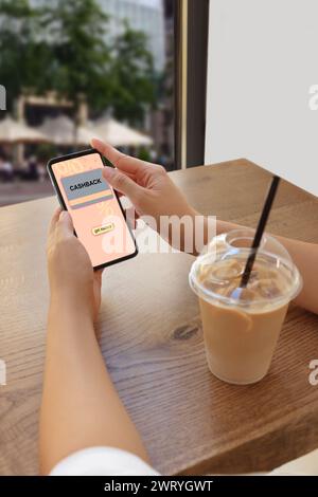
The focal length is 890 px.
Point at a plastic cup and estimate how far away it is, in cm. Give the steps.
Position in the image: (245, 311)
Edge pixels: (239, 384), (247, 229)
Apparent size = √((247 − 239)² + (384 − 229)²) = 155 px
True size ≈ 14.2 cm
Depth = focal length × true size ÷ apparent size = 890 × 14.2 ÷ 155 = 81.5 cm
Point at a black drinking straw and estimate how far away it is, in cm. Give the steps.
Position in the image: (260, 231)
Edge pixels: (243, 288), (277, 176)
Apparent size = √((277 − 243)² + (288 − 176)²) = 117 px
True size ≈ 10.4 cm
Depth = focal length × true size ÷ apparent size = 890 × 10.4 ÷ 117 = 79.1 cm
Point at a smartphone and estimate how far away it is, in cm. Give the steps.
Position in the image: (92, 207)
Edge pixels: (68, 155), (119, 261)
Apparent size = √((119 − 68)² + (261 − 155)²) = 118 px
True size ≈ 13.0 cm
Depth = focal length × true size ÷ apparent size = 890 × 13.0 ÷ 118 = 98.1 cm
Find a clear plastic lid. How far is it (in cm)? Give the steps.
Position in the image: (231, 268)
Edge pixels: (191, 268), (300, 277)
Apparent size = √((300 − 191)² + (277 − 268)²) = 109 px
True size ≈ 10.1 cm
Depth = focal length × true size ÷ apparent size = 890 × 10.1 ÷ 109 = 82.5 cm
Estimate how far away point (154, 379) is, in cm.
84.5
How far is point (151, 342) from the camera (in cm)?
89.4
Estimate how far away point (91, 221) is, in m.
0.980
